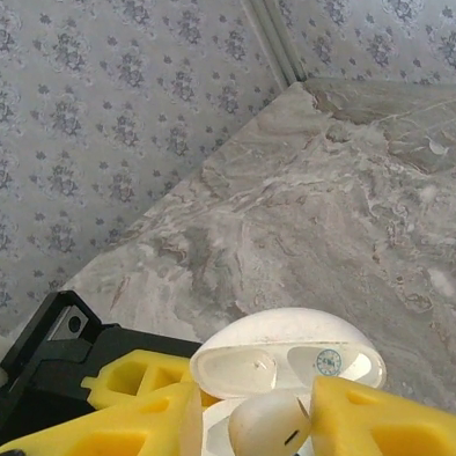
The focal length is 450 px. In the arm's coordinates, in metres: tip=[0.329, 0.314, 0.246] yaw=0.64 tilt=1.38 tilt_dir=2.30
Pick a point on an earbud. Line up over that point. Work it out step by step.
Earbud: pixel (269, 426)
Going straight down, the gripper lands at: (258, 401)
Gap right in the image ≈ 0.001 m
Gap up in the image ≈ -0.005 m
Image right, in the arm's axes = (cos(yaw), sin(yaw)) = (cos(0.64), sin(0.64)) = (0.802, 0.597)
Image up, in the arm's axes = (-sin(yaw), cos(yaw)) = (-0.597, 0.802)
Move = gap right * image right + gap up * image up = 0.001 * (0.802, 0.597) + (-0.005) * (-0.597, 0.802) = (0.004, -0.003) m
Goal = tip + move = (0.329, 0.314) + (0.004, -0.003) = (0.333, 0.311) m
Distance to move = sqrt(0.004^2 + (-0.003)^2) = 0.005 m
Lined up before moving (within 0.02 m)? 0.005 < 0.02, so yes
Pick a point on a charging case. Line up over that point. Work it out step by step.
Charging case: pixel (277, 348)
Going straight down, the gripper lands at: (258, 401)
Gap right in the image ≈ 0.004 m
Gap up in the image ≈ 0.015 m
Image right, in the arm's axes = (cos(yaw), sin(yaw)) = (cos(0.64), sin(0.64)) = (0.802, 0.597)
Image up, in the arm's axes = (-sin(yaw), cos(yaw)) = (-0.597, 0.802)
Move = gap right * image right + gap up * image up = 0.004 * (0.802, 0.597) + 0.015 * (-0.597, 0.802) = (-0.006, 0.014) m
Goal = tip + move = (0.329, 0.314) + (-0.006, 0.014) = (0.323, 0.328) m
Distance to move = sqrt((-0.006)^2 + 0.014^2) = 0.015 m
Lined up before moving (within 0.02 m)? 0.015 < 0.02, so yes
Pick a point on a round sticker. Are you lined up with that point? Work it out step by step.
Round sticker: pixel (328, 360)
Going straight down, the gripper lands at: (258, 401)
Gap right in the image ≈ 0.013 m
Gap up in the image ≈ 0.013 m
Image right, in the arm's axes = (cos(yaw), sin(yaw)) = (cos(0.64), sin(0.64)) = (0.802, 0.597)
Image up, in the arm's axes = (-sin(yaw), cos(yaw)) = (-0.597, 0.802)
Move = gap right * image right + gap up * image up = 0.013 * (0.802, 0.597) + 0.013 * (-0.597, 0.802) = (0.003, 0.018) m
Goal = tip + move = (0.329, 0.314) + (0.003, 0.018) = (0.332, 0.332) m
Distance to move = sqrt(0.003^2 + 0.018^2) = 0.018 m
Lined up (within 0.02 m)? 0.018 < 0.02, so yes
